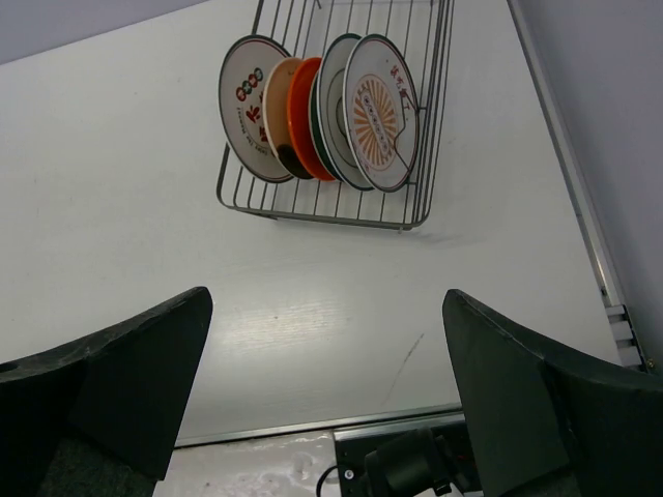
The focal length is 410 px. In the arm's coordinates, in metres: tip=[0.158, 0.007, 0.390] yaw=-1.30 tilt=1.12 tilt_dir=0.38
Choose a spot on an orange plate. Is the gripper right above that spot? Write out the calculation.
Orange plate: pixel (303, 80)
Going straight down, the gripper lands at: (402, 332)
Error right in the picture ≈ -0.092 m
Error up in the picture ≈ 0.273 m
Picture right, in the arm's axes = (cos(yaw), sin(yaw)) = (cos(-1.30), sin(-1.30)) = (0.267, -0.964)
Picture up, in the arm's axes = (-sin(yaw), cos(yaw)) = (0.964, 0.267)
Move = error right × picture right + error up × picture up = -0.092 × (0.267, -0.964) + 0.273 × (0.964, 0.267) = (0.239, 0.162) m
Target = tip + move = (0.158, 0.007) + (0.239, 0.162) = (0.397, 0.169) m
Distance to move = √(0.239² + 0.162²) = 0.289 m
Lined up (within 0.02 m)? 0.289 ≥ 0.02, so no
